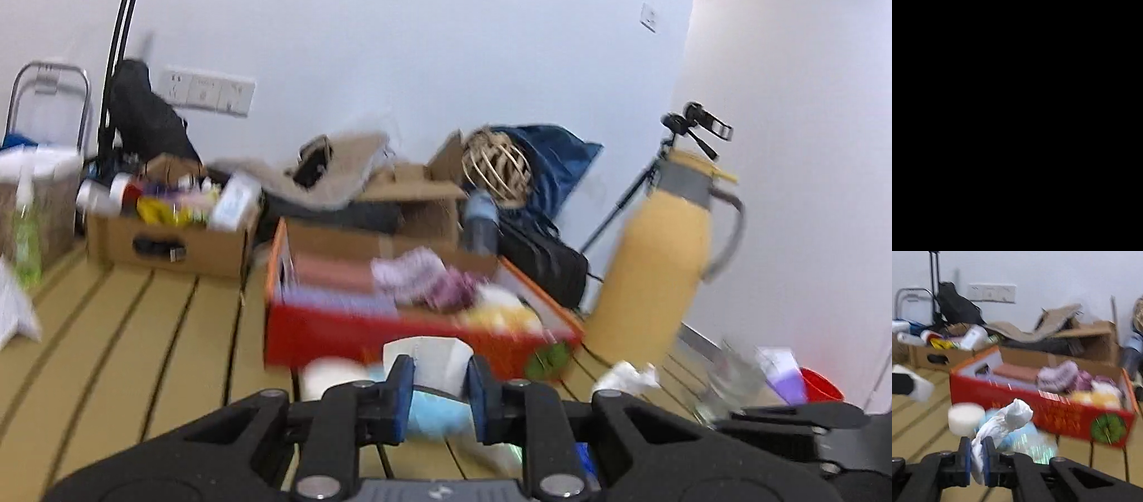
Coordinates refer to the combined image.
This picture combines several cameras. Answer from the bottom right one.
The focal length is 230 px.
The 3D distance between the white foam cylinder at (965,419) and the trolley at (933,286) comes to 79.9 cm.
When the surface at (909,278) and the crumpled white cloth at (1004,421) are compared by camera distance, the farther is the surface at (909,278).
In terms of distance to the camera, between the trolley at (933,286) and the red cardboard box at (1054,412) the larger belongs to the trolley.
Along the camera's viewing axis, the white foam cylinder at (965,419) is 34.2 cm out.
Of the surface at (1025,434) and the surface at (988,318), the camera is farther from the surface at (988,318).
